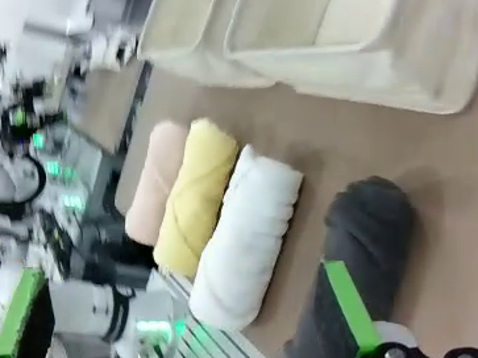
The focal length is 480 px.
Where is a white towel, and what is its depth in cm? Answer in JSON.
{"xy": [252, 232], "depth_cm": 52.9}
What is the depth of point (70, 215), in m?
2.186
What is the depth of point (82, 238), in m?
2.137
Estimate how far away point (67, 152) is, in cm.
283.7
